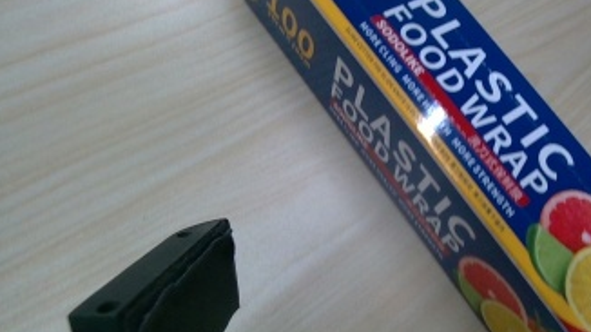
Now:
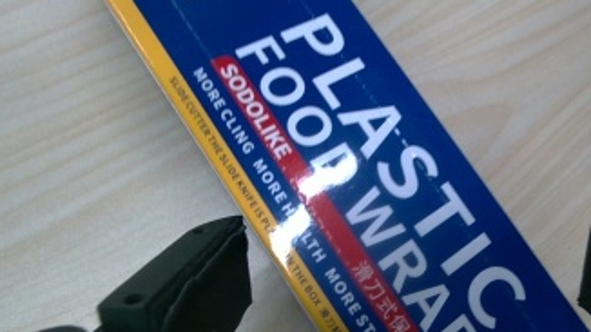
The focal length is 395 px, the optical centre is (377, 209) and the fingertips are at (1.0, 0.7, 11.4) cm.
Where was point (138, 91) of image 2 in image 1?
[271, 61]
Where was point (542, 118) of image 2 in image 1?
[563, 83]
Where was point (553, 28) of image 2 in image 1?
[566, 19]
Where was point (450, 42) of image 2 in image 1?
[492, 28]
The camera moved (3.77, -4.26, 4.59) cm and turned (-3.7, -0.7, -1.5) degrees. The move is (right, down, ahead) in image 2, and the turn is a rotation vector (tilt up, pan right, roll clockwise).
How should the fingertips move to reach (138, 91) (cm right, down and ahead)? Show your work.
In image 1: (271, 61)
Lens distortion: small
With the camera's turn undone = (271, 61) rotated by (3.7, 0.7, 1.5) degrees = (278, 29)
Shift in x = 278 - 138 = 140 px
Pixels from centre = 278 - 377 = -99 px
Depth = (focal length × move right - pixels from centre × move ahead) / shift = (395 × 3.77 - (-99) × 4.59) / 140 = (1489.15 - (-454.41)) / 140 = 1943.56 / 140 = 13.9 cm
Right of the camera = (x - centre x) × depth / focal length = (138 - 377) × 13.9 / 395 = -8.4 cm
Down from the camera = (y - centre y) × depth / focal length = (91 - 209) × 13.9 / 395 = -4.2 cm
From the fingertips = (right, down, depth) - fingertips = (-8.4, -4.2, 13.9) - (1.0, 0.7, 11.4) = (-9.4, -4.9, 2.5) cm
Would closing now pinch that exact spot? no
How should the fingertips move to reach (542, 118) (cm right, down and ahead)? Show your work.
In image 1: (563, 83)
Lens distortion: small
With the camera's turn undone = (563, 83) rotated by (3.7, 0.7, 1.5) degrees = (577, 59)
Shift in y = 59 - 118 = -59 px
Pixels from centre = 59 - 209 = -150 px
Depth = (focal length × move down - pixels from centre × move ahead) / shift = (395 × (-4.26) - (-150) × 4.59) / (-59) = (-1682.7 - (-688.5)) / (-59) = -994.2 / (-59) = 16.9 cm
Right of the camera = (x - centre x) × depth / focal length = (542 - 377) × 16.9 / 395 = 7.1 cm
Down from the camera = (y - centre y) × depth / focal length = (118 - 209) × 16.9 / 395 = -3.9 cm
From the fingertips = (right, down, depth) - fingertips = (7.1, -3.9, 16.9) - (1.0, 0.7, 11.4) = (6.1, -4.6, 5.5) cm
Would closing now pinch that exact spot? no
